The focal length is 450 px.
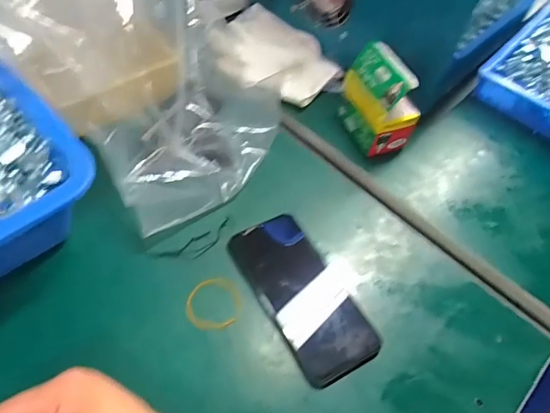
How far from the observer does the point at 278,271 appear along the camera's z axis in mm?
420

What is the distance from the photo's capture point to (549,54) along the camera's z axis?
62.4 cm

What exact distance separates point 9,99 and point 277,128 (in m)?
0.261

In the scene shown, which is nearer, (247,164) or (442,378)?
(442,378)

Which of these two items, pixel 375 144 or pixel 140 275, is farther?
pixel 375 144

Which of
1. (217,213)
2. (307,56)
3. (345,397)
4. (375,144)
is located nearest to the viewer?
(345,397)

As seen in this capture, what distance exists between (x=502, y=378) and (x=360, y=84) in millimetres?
318

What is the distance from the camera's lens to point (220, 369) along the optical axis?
1.244 ft

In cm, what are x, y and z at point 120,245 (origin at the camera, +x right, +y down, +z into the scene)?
(-14.1, 3.6, 41.4)

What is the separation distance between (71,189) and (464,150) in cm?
44.3

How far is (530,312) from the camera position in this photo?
44.4 cm

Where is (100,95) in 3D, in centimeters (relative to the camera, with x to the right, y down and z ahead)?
(-17.0, -10.8, 44.1)

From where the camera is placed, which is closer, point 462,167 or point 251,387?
point 251,387

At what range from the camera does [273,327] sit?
15.17 inches

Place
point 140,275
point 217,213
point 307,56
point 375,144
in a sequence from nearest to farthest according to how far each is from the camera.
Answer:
point 140,275 → point 217,213 → point 375,144 → point 307,56

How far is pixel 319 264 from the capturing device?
1.409 feet

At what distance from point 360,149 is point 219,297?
0.242m

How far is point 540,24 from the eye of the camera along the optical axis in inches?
26.94

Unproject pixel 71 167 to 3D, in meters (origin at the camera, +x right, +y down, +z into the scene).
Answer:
(-0.157, -0.030, 0.351)

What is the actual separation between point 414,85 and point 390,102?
0.029m

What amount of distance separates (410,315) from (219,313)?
0.171 m

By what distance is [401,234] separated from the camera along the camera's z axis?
1.541 ft

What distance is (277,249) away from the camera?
1.422 ft
